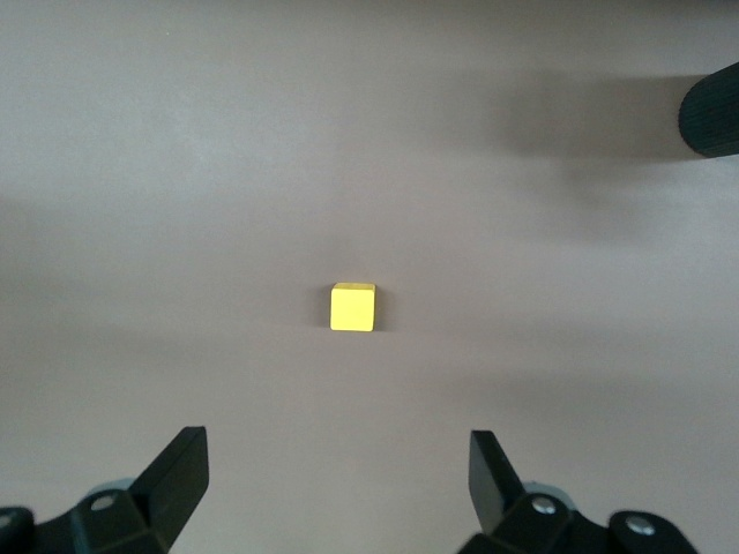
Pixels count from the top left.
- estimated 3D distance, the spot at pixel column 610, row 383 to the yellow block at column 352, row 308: 35.0 cm.
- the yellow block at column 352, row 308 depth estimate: 51.7 cm.
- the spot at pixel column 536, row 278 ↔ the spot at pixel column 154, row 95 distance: 52.5 cm.
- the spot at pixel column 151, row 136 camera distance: 55.3 cm.
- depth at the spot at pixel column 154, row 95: 54.5 cm.
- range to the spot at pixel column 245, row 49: 53.4 cm.
